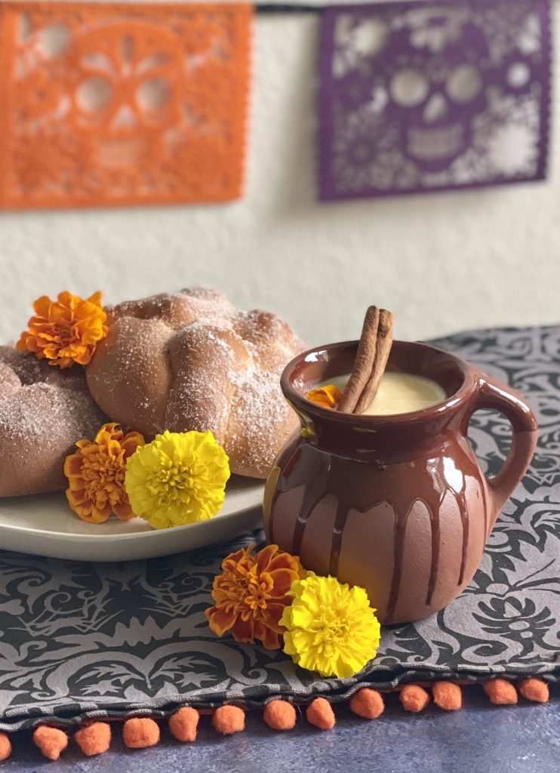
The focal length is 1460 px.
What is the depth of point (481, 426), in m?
0.828
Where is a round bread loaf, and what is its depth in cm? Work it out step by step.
Location: (198, 374)
Opposite edges: (106, 338), (295, 415)
Size in the image = √((295 - 106)² + (415 - 338)²) = 204 px
Real size ≈ 10.4 cm
Depth = focal length · real size / size in the image = 1460 · 10.4 / 204 = 74.4 cm
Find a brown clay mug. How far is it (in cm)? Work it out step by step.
Location: (393, 482)
Opposite edges: (340, 580), (460, 359)
Size in the image = √((460 - 340)² + (580 - 359)²) = 251 px
Real size ≈ 10.8 cm
Depth = focal length · real size / size in the image = 1460 · 10.8 / 251 = 62.8 cm
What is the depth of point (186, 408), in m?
0.727
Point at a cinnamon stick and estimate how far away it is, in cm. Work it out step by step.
Location: (361, 362)
Opposite edges: (347, 413), (376, 306)
Size in the image = √((376 - 347)² + (413 - 306)²) = 111 px
Real size ≈ 4.9 cm
Depth = focal length · real size / size in the image = 1460 · 4.9 / 111 = 64.5 cm
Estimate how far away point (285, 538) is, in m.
0.643
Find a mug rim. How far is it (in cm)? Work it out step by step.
Location: (377, 418)
Opposite edges: (281, 386), (472, 389)
Size in the image = √((472 - 281)² + (389 - 386)²) = 191 px
Real size ≈ 8.2 cm
Depth = focal length · real size / size in the image = 1460 · 8.2 / 191 = 62.7 cm
